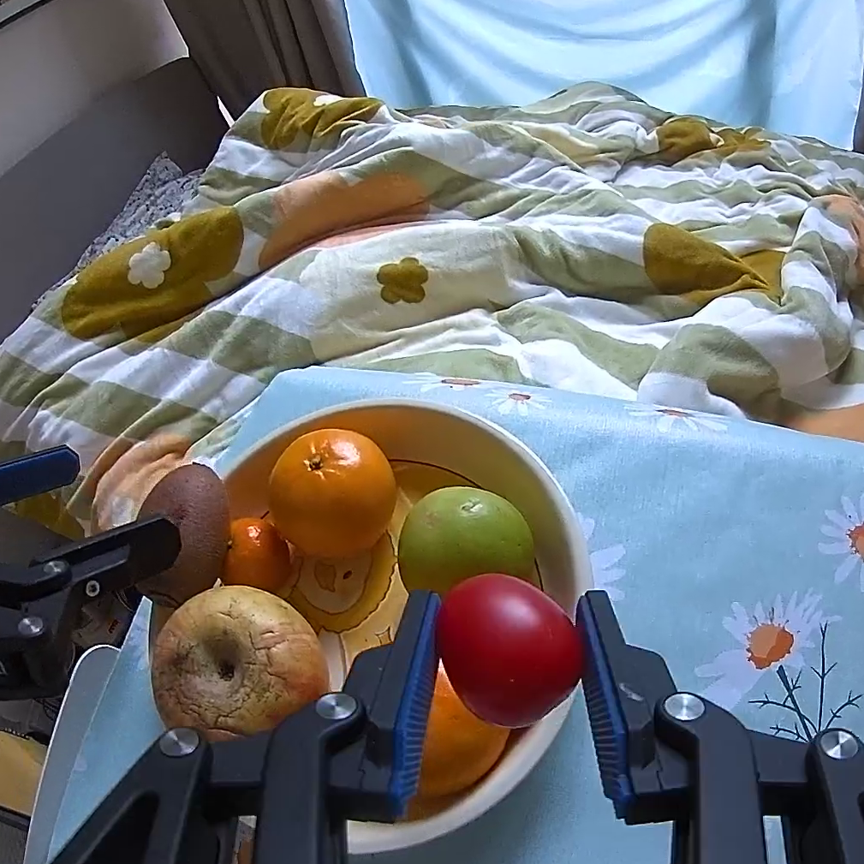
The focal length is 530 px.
If the robot must leave behind whichever item appears nearer the top of the photo, which of the red tomato at (x=509, y=649) or the small orange at (x=333, y=487) does it take?
(A) the red tomato
(B) the small orange
Answer: A
If a robot wrongly reported which side of the small orange at (x=333, y=487) the red tomato at (x=509, y=649) is on, what did it report, right or left?
(A) left
(B) right
Answer: A
If you cropped rows off the bottom of the photo one at a time, which of the small orange at (x=333, y=487) or the red tomato at (x=509, y=649) would disappear first?
(A) the red tomato
(B) the small orange
Answer: A
In a horizontally mirrored copy of this shot, the red tomato at (x=509, y=649) sits on which side of the small orange at (x=333, y=487), left or right?
(A) right
(B) left
Answer: B
